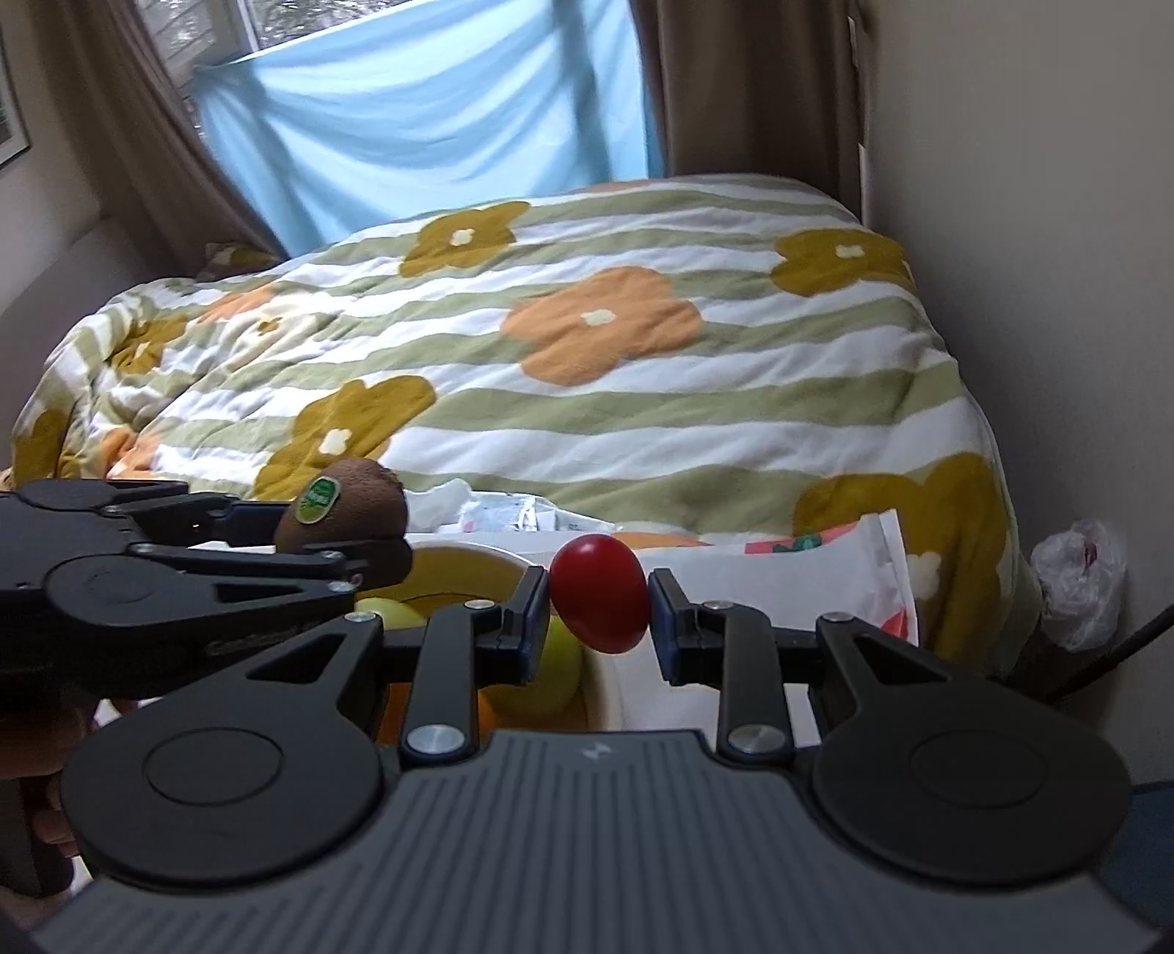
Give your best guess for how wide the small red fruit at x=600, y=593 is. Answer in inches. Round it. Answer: 1
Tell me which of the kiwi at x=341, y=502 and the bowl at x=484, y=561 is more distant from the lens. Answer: bowl
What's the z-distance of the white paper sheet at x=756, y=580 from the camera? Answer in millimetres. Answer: 275
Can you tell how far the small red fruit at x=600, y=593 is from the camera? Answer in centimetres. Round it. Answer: 13
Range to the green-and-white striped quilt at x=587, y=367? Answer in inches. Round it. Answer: 28
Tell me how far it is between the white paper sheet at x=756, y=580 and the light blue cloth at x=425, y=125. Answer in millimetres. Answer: 1484
